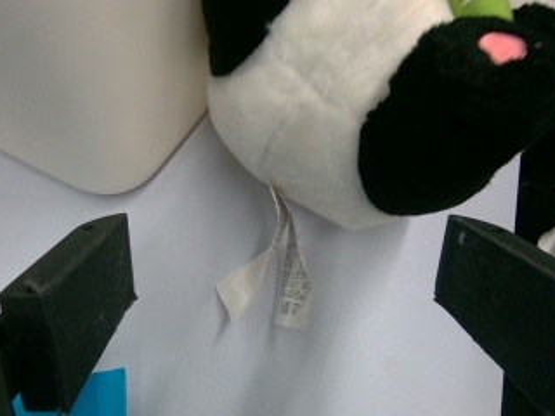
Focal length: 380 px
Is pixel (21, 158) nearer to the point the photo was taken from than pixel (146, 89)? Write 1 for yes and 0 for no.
0
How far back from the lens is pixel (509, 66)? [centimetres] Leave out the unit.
11.2
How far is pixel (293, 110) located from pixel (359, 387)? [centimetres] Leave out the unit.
13.5
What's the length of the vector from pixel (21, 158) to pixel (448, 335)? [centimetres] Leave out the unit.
25.9
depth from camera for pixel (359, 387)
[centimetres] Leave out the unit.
18.5
